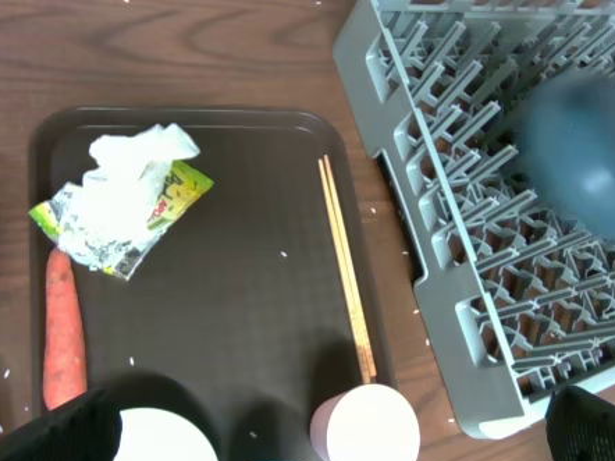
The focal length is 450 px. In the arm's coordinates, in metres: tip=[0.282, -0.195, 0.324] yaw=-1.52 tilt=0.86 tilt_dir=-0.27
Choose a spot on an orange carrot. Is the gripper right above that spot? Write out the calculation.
Orange carrot: pixel (64, 383)
Going straight down, the gripper lands at: (200, 412)
Error right in the picture ≈ -0.103 m
Error up in the picture ≈ 0.018 m
Picture right, in the arm's axes = (cos(yaw), sin(yaw)) = (cos(-1.52), sin(-1.52)) = (0.051, -0.999)
Picture up, in the arm's axes = (-sin(yaw), cos(yaw)) = (0.999, 0.051)
Move = error right * picture right + error up * picture up = -0.103 * (0.051, -0.999) + 0.018 * (0.999, 0.051) = (0.013, 0.104) m
New position = tip + move = (0.282, -0.195) + (0.013, 0.104) = (0.295, -0.091) m
Length of the move = sqrt(0.013^2 + 0.104^2) = 0.105 m
Lined up (within 0.02 m)? 0.105 >= 0.02, so no
